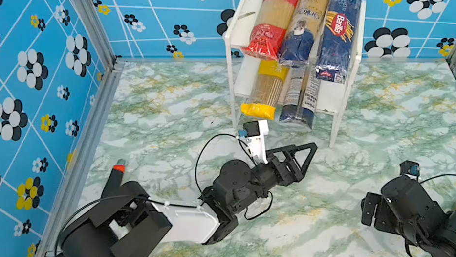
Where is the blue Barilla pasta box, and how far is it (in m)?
(342, 20), 0.784 m
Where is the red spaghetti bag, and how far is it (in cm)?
(266, 39), 74.2 cm
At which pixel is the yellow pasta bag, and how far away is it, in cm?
(272, 74), 93.0 cm
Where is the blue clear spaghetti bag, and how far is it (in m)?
(300, 46), 0.738 m
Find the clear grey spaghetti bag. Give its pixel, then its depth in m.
(301, 96), 0.881 m
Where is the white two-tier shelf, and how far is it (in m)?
(332, 99), 0.898 m
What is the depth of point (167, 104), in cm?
112.0
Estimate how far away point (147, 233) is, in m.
0.465
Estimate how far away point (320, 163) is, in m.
0.982
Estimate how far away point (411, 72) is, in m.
1.191
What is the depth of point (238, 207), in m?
0.698
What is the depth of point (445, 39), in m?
1.199
